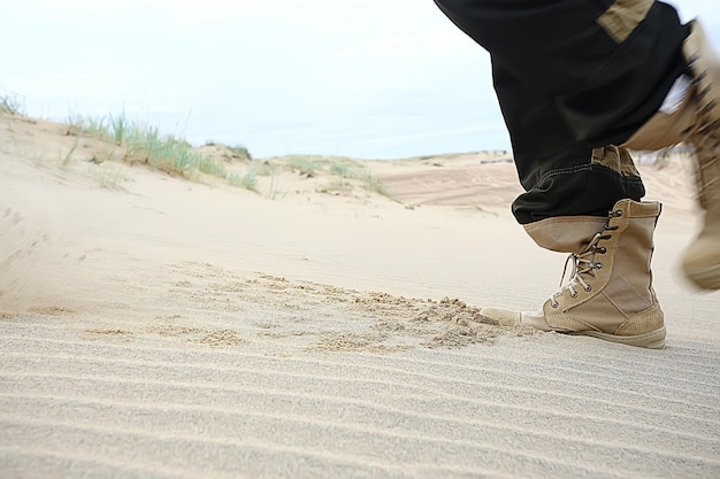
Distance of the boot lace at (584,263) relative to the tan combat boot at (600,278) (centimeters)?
4.0 centimeters
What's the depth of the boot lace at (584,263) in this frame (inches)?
69.4 inches
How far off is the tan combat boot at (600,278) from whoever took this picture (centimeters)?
174.1 centimeters
